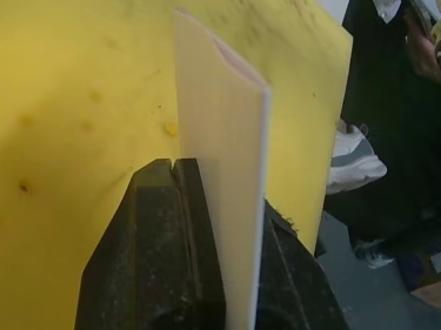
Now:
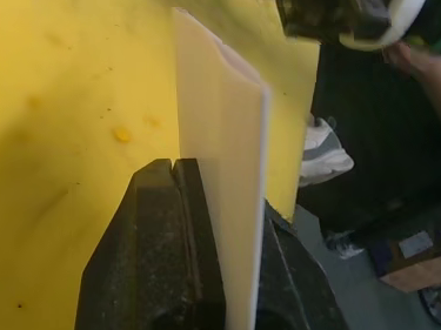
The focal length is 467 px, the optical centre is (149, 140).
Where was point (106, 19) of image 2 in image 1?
[155, 26]
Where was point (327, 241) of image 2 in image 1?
[356, 250]
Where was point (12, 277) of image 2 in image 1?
[84, 239]
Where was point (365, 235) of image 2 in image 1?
[395, 245]
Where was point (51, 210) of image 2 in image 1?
[113, 188]
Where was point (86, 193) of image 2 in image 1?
hidden
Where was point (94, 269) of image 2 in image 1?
on the gripper
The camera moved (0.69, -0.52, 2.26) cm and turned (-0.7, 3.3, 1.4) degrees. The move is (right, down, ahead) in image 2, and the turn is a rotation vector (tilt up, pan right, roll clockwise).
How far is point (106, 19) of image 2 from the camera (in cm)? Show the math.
In image 1: (155, 26)
Lens distortion: small
With the camera's turn undone = (155, 26) rotated by (0.7, -3.3, -1.4) degrees = (125, 20)
Parallax in x = 125 − 106 = 19 px
Pixels from centre = 125 − 149 = -24 px
Depth = (focal length × move right − pixels from centre × move ahead) ÷ parallax = (467 × 0.69 − (-24) × 2.26) ÷ 19 = (322.23 − (-54.24)) ÷ 19 = 376.47 ÷ 19 = 19.8 cm
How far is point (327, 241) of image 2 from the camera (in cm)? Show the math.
In image 1: (356, 250)
Lens distortion: small
With the camera's turn undone = (356, 250) rotated by (0.7, -3.3, -1.4) degrees = (327, 237)
Parallax in y = 237 − 241 = -4 px, too small to triangulate
Estimated depth ≈ 100.1 cm
